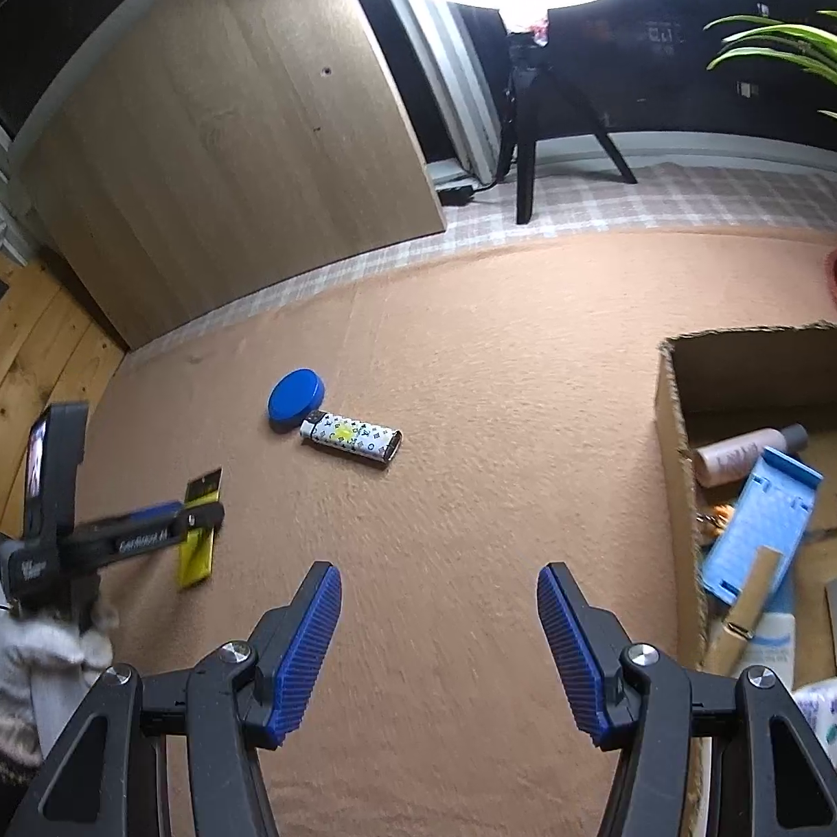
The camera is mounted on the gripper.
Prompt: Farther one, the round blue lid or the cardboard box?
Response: The round blue lid

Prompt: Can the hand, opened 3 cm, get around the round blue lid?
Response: No

